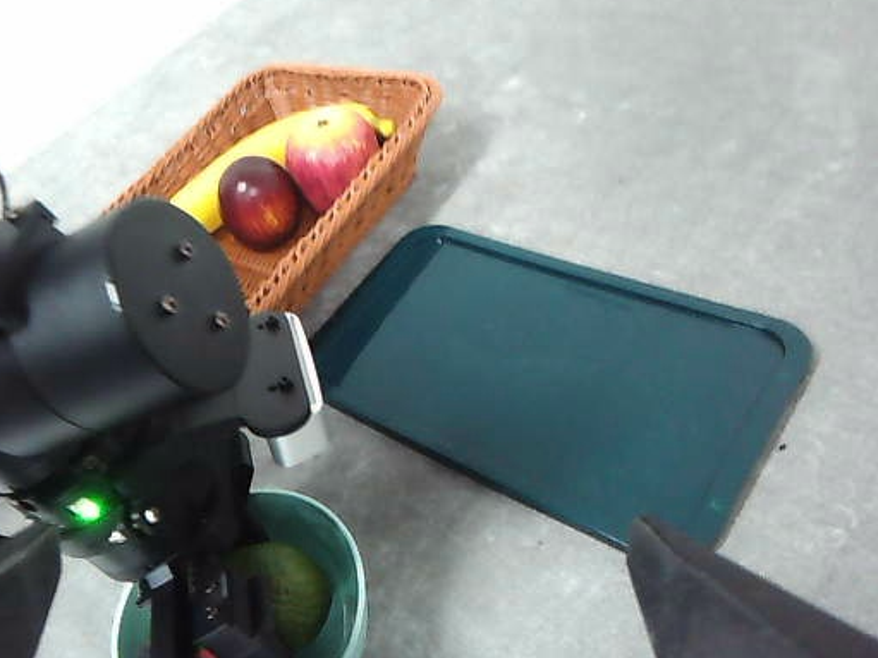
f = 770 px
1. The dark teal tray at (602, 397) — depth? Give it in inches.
About 16.9in from the camera.
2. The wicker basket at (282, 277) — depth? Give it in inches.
About 18.8in from the camera.
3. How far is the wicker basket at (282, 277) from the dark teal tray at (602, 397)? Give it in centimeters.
Approximately 20.0cm.
